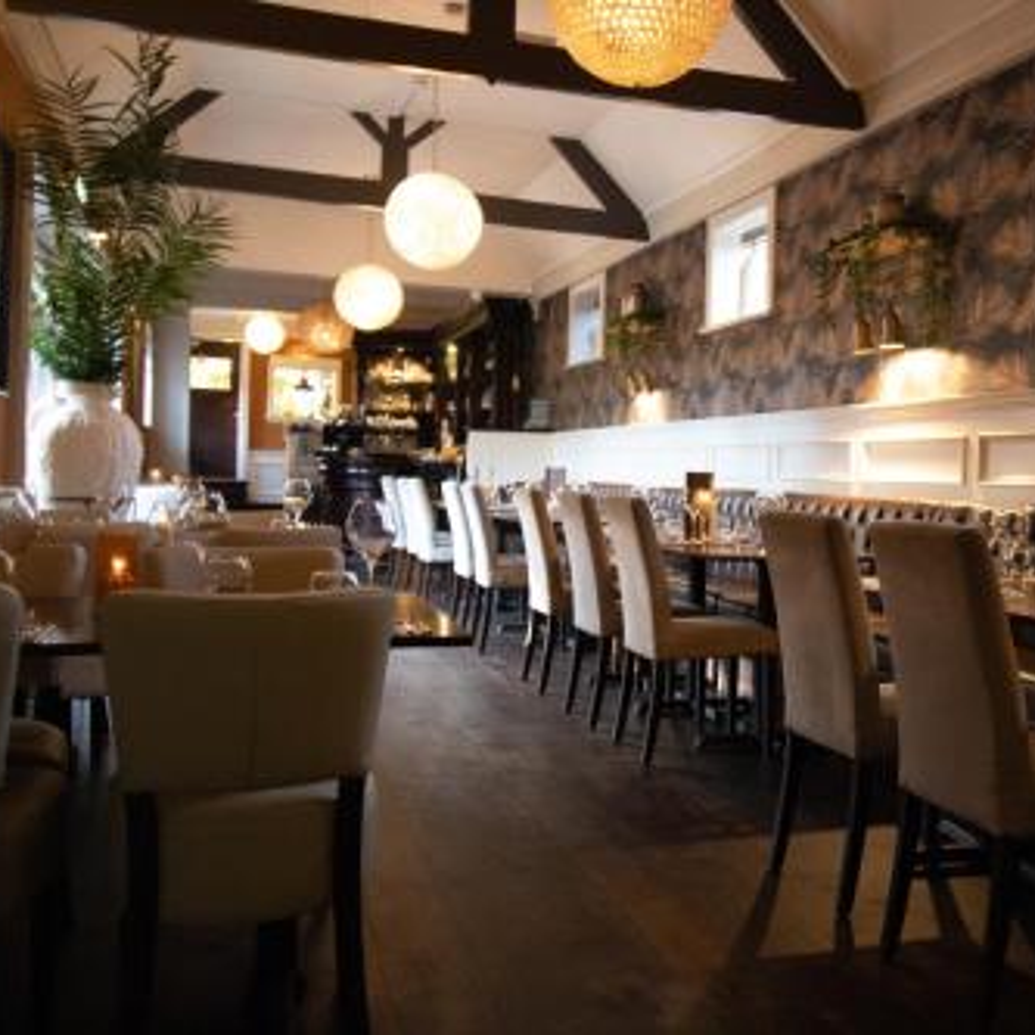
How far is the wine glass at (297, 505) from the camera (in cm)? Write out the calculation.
Endpoints: (301, 477), (291, 526)
Real size ≈ 18.5 cm
Size in pixels = √((301 - 291)² + (526 - 477)²) = 50 px
Focal length ≈ 1220 px
Depth = focal length × real size / size in pixels = 1220 × 18.5 / 50 = 451.4 cm
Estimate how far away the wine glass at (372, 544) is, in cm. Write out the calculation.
Endpoints: (354, 500), (381, 567)
Real size ≈ 18.4 cm
Size in pixels = √((381 - 354)² + (567 - 500)²) = 72 px
Depth = focal length × real size / size in pixels = 1220 × 18.4 / 72 = 311.8 cm
